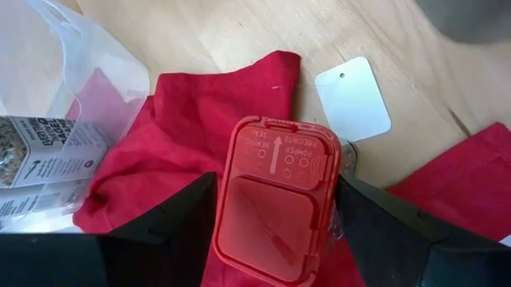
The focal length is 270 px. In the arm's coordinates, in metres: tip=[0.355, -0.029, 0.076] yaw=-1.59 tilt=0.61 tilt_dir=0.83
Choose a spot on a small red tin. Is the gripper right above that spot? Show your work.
Small red tin: at (277, 198)
Going straight down, the gripper lands at: (270, 186)
Gap right in the picture ≈ 0.004 m
Gap up in the picture ≈ -0.004 m
Picture right, in the arm's axes = (cos(yaw), sin(yaw)) = (cos(-1.59), sin(-1.59)) = (-0.019, -1.000)
Picture up, in the arm's axes = (-sin(yaw), cos(yaw)) = (1.000, -0.019)
Move = gap right × picture right + gap up × picture up = 0.004 × (-0.019, -1.000) + (-0.004) × (1.000, -0.019) = (-0.004, -0.004) m
Target = tip + move = (0.355, -0.029) + (-0.004, -0.004) = (0.351, -0.033) m
Length of the move = √((-0.004)² + (-0.004)²) = 0.006 m
Lined up (within 0.02 m)? 0.006 < 0.02, so yes
